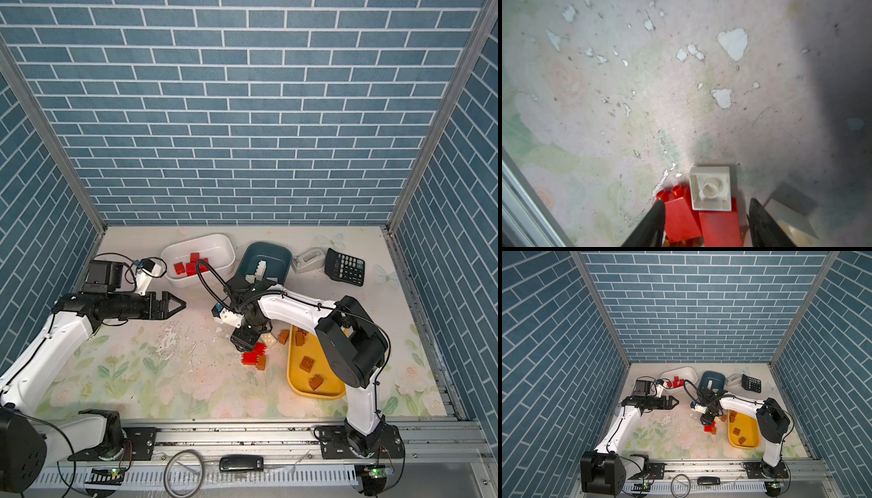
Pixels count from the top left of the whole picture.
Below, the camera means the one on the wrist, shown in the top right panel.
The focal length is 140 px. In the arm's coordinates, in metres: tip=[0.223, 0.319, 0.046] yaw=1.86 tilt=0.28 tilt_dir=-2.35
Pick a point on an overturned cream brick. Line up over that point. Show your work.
Overturned cream brick: at (710, 189)
Going straight down, the gripper lands at: (706, 185)
Offset right in the image ≈ 0.003 m
Offset up in the image ≈ -0.004 m
Image right, in the arm's axes = (cos(yaw), sin(yaw)) = (cos(1.86), sin(1.86)) = (-0.285, 0.958)
Image up, in the arm's axes = (-sin(yaw), cos(yaw)) = (-0.958, -0.285)
Move = offset right × image right + offset up × image up = 0.003 × (-0.285, 0.958) + (-0.004) × (-0.958, -0.285) = (0.003, 0.004) m
Goal = tip + move = (0.223, 0.319) + (0.003, 0.004) = (0.226, 0.323) m
Distance to move = √(0.003² + 0.004²) = 0.005 m
Lined up before moving (within 0.02 m)? 0.005 < 0.02, so yes
